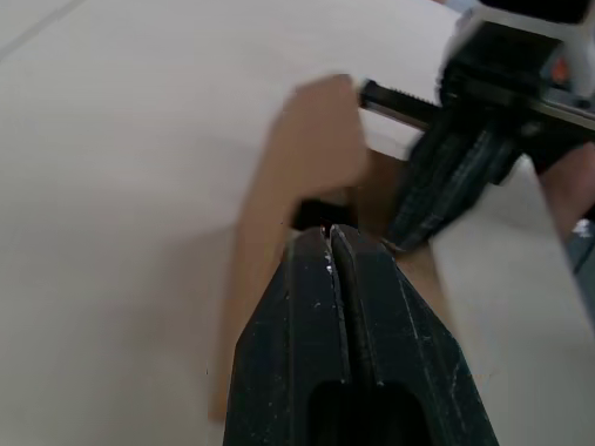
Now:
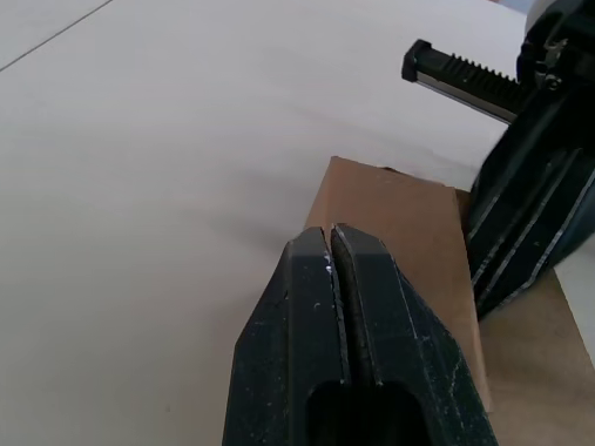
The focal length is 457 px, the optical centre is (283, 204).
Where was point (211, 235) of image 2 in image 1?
[206, 207]
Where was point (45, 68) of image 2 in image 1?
[59, 64]
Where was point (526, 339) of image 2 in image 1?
[425, 273]
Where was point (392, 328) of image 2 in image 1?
on the gripper
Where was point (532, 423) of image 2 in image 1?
hidden
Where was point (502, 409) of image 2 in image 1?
hidden
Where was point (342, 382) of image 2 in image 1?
on the gripper
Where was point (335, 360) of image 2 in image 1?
on the gripper
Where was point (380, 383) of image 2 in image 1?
on the gripper
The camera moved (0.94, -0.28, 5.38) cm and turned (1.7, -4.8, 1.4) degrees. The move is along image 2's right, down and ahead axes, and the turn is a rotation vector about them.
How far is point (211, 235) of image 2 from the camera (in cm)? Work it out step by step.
Match in image 1: (206, 207)
Lens distortion: small
Corrected for the turn = (206, 207) rotated by (-1.7, 4.8, -1.4) degrees = (245, 222)
Parallax in x = 245 - 211 = 34 px
Pixels from centre = 245 - 283 = -38 px
Depth = (focal length * move right - pixels from centre * move ahead) / parallax = (457 * 0.94 - (-38) * 5.38) / 34 = (429.58 - (-204.44)) / 34 = 634.02 / 34 = 18.6 cm
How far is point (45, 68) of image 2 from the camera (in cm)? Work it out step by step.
Match in image 1: (59, 64)
Lens distortion: small
Corrected for the turn = (59, 64) rotated by (-1.7, 4.8, -1.4) degrees = (103, 88)
Parallax in x = 103 - 45 = 58 px
Pixels from centre = 103 - 283 = -180 px
Depth = (focal length * move right - pixels from centre * move ahead) / parallax = (457 * 0.94 - (-180) * 5.38) / 58 = (429.58 - (-968.4)) / 58 = 1397.98 / 58 = 24.1 cm
